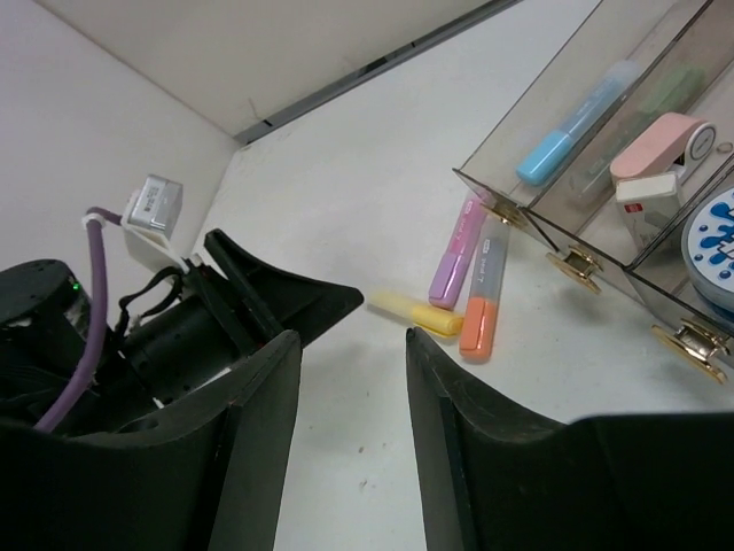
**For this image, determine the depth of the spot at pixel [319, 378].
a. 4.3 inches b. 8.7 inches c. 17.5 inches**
c.

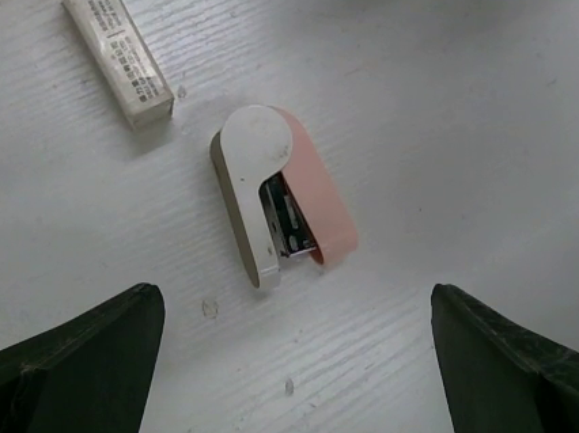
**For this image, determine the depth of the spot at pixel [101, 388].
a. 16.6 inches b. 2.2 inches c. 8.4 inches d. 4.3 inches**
d.

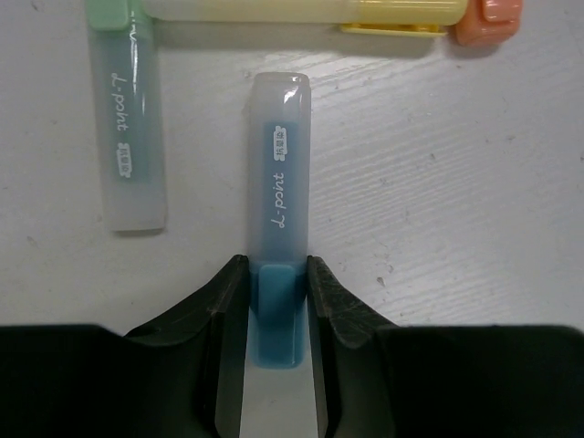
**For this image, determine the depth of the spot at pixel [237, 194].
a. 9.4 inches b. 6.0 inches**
b.

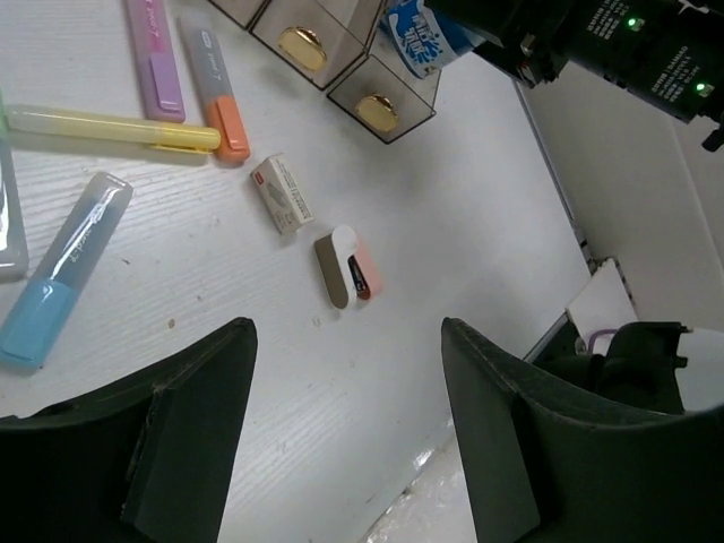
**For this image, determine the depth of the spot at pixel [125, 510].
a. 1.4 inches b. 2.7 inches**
b.

